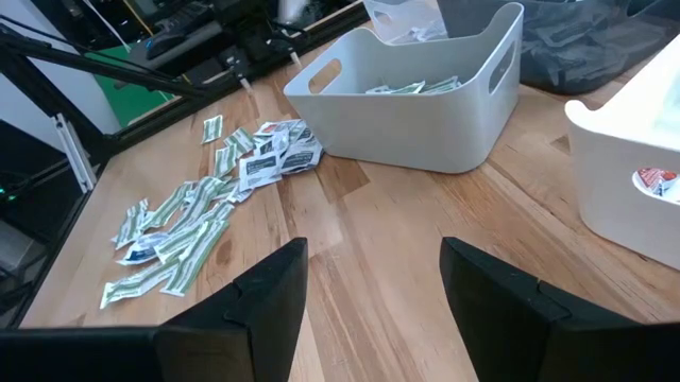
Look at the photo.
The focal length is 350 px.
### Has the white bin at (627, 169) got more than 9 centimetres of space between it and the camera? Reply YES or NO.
YES.

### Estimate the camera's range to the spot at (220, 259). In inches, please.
12.7

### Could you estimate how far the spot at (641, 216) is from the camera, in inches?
6.7

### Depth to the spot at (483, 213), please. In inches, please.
9.7

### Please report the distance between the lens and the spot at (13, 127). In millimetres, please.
2359

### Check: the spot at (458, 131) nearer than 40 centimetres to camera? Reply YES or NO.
YES.

